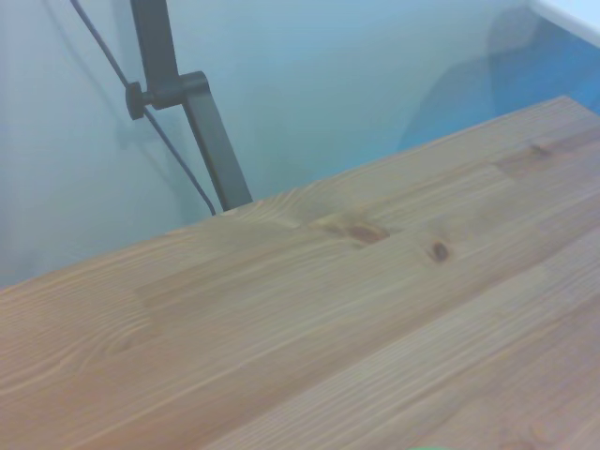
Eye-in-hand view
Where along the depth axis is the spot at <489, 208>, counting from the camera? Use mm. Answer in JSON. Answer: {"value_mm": 516}
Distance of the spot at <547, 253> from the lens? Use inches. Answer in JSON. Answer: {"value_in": 19.0}
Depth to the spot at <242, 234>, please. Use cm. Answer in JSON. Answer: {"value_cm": 47.2}
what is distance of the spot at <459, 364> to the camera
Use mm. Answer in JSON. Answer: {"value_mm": 400}
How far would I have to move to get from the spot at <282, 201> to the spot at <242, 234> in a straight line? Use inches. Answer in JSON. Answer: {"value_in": 2.1}
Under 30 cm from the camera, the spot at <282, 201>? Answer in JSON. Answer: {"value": false}
